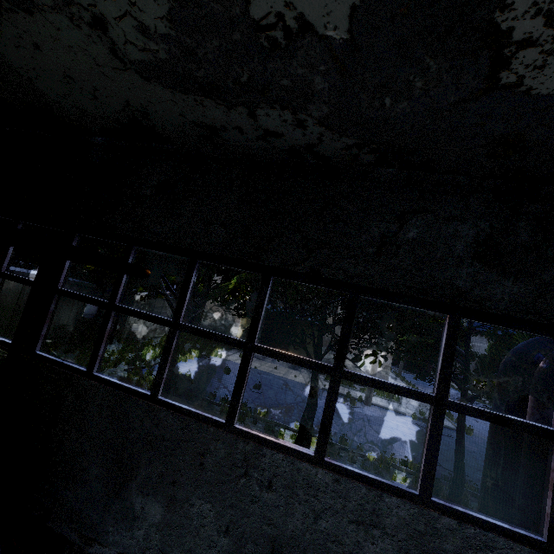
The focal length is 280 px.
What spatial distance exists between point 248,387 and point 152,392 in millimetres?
12239

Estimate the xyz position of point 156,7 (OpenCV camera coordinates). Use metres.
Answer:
(-1.13, -2.51, 2.58)

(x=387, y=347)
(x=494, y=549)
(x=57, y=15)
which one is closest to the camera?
(x=57, y=15)

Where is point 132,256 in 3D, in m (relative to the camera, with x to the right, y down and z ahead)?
(-2.57, -0.36, 4.94)

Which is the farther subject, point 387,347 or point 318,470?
point 387,347

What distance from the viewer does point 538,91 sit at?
8.11ft

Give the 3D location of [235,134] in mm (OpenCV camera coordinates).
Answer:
(-630, -2181, 4242)

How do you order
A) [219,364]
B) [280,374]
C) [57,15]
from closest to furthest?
[57,15], [219,364], [280,374]

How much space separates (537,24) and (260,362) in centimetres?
2385

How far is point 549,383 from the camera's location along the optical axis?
4055 mm

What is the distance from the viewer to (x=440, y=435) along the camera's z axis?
3.45 meters

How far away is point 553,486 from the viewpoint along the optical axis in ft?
10.3

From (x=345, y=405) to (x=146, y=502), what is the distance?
1511 centimetres

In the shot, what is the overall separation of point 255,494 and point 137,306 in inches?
758

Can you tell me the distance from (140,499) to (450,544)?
13.4 ft

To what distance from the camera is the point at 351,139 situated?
3715 millimetres

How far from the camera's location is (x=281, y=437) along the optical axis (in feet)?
33.7

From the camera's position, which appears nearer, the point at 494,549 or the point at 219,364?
the point at 494,549

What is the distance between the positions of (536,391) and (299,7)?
5742mm

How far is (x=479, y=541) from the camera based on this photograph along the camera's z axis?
316 centimetres

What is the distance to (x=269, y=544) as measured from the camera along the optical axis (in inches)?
142

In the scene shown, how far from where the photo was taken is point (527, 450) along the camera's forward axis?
409cm

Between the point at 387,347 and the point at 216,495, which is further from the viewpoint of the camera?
the point at 387,347
